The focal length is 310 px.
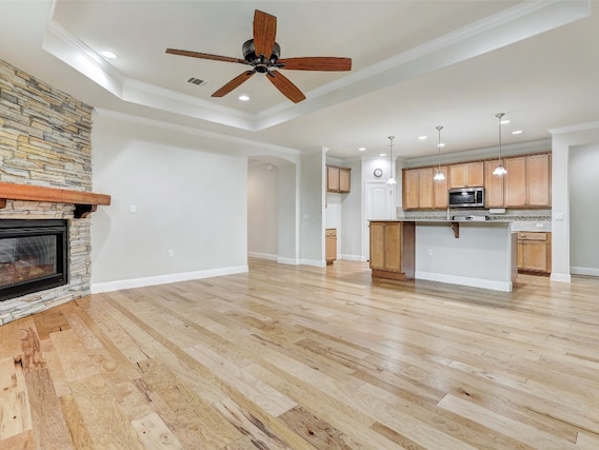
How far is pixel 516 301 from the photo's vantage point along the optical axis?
4053 millimetres

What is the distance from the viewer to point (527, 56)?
10.0 ft

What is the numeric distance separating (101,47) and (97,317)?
2.95m

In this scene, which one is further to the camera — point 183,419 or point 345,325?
point 345,325

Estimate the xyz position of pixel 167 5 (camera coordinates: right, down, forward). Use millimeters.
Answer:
(-1161, -1934, 2769)

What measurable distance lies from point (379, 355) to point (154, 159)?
15.0ft

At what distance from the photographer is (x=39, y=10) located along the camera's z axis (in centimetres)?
247

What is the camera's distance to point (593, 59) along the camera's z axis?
3.12 meters

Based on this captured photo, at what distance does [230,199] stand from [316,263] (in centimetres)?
247

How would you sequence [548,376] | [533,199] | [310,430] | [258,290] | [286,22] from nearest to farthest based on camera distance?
[310,430] < [548,376] < [286,22] < [258,290] < [533,199]

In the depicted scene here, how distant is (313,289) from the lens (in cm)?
483

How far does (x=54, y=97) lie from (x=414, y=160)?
7.46 meters

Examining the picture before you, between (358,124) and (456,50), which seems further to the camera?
(358,124)

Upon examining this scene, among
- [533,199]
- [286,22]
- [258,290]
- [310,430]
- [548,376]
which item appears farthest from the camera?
[533,199]

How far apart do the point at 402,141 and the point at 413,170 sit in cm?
178

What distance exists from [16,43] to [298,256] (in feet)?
19.0

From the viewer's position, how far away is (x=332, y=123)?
5.23m

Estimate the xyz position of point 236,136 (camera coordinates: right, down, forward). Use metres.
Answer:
(-1.21, -1.70, 6.00)

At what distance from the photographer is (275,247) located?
331 inches

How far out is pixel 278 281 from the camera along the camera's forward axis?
5.40m

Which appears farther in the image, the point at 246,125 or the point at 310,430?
the point at 246,125

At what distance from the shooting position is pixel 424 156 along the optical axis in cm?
794

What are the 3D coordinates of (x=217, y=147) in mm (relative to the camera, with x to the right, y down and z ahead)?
(-1555, -1478, 5940)
